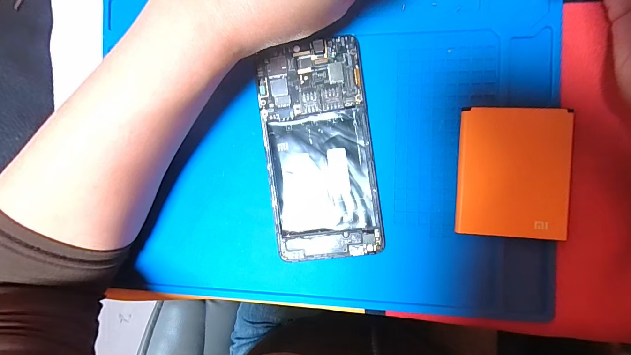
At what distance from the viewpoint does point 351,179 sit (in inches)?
8.10

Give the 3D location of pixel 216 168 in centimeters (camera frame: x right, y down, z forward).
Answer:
(-7.3, -0.6, 22.2)

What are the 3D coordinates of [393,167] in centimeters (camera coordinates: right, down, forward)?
(5.3, -0.7, 20.4)

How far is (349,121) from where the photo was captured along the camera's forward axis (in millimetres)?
203

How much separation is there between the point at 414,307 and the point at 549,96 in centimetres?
16.1

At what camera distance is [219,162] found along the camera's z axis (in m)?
0.222

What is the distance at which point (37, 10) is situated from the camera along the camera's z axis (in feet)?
0.799

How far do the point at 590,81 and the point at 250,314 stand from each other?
0.454m

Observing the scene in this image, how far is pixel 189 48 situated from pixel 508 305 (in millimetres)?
243

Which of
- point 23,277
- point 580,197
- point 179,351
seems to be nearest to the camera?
point 23,277

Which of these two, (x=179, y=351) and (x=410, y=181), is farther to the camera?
(x=179, y=351)

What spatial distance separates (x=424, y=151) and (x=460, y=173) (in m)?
0.026

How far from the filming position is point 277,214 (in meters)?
0.210

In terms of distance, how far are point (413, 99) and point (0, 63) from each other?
33.4 cm

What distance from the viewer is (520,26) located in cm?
19.1

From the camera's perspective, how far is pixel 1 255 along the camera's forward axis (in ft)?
0.534

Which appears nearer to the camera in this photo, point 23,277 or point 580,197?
point 23,277

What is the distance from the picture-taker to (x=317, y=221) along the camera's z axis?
8.14 inches

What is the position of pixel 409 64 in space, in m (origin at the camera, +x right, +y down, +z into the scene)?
(0.063, -0.076, 0.202)

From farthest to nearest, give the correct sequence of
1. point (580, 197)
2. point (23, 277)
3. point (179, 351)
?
point (179, 351) > point (580, 197) > point (23, 277)

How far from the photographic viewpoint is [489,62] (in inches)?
7.66

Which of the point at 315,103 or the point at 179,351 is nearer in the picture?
the point at 315,103

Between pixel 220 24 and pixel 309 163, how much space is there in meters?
0.098
